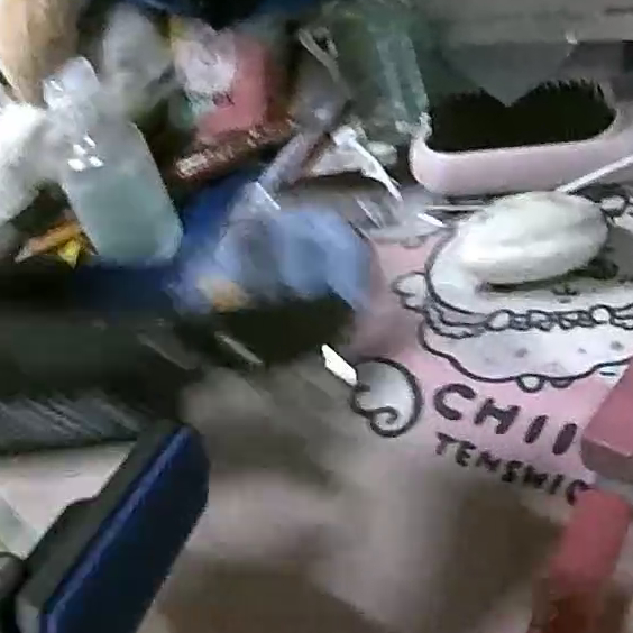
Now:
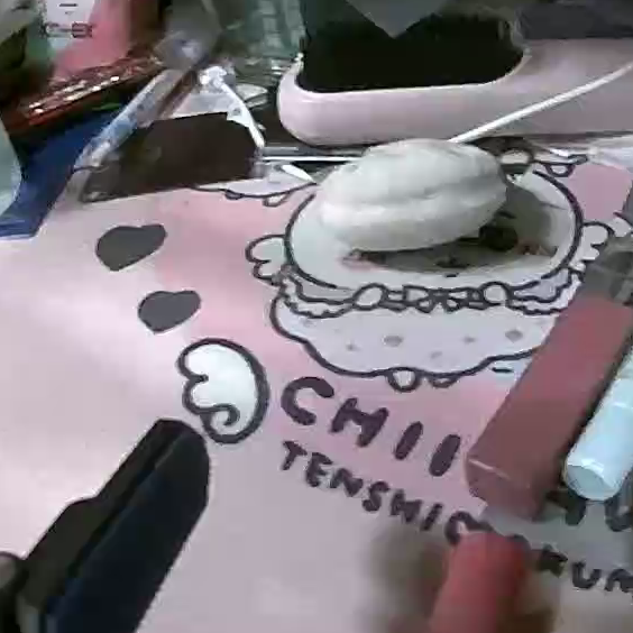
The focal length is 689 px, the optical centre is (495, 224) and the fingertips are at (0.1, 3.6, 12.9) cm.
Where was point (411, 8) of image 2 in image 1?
[519, 78]
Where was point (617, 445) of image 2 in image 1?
out of view
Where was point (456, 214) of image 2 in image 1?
[567, 252]
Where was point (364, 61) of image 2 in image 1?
[483, 126]
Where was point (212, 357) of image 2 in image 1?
[372, 371]
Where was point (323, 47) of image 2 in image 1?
[447, 115]
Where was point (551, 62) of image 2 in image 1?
out of view
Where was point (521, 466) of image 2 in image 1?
[622, 445]
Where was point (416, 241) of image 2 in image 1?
[536, 274]
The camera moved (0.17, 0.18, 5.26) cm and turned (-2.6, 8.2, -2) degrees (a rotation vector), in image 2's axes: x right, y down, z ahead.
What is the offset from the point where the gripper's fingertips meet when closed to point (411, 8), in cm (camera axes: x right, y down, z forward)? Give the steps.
In image 1: (519, 78)
Lens distortion: too large to triangulate
Estimated depth ≈ 24.9 cm
Right of the camera ≈ -3.2 cm
Down from the camera ≈ -8.1 cm
Offset = (right, down, depth) - fingertips = (-3.2, -8.1, 24.9) - (0.1, 3.6, 12.9) = (-3.3, -11.7, 12.0) cm
Would the fingertips close on that exact spot? no
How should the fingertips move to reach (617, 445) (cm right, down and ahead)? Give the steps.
In image 1: out of view, so can't triangulate
Estimated depth ≈ 15.0 cm
Right of the camera ≈ 2.8 cm
Down from the camera ≈ 5.0 cm
Offset = (right, down, depth) - fingertips = (2.8, 5.0, 15.0) - (0.1, 3.6, 12.9) = (2.7, 1.4, 2.1) cm
Would the fingertips close on that exact spot? no
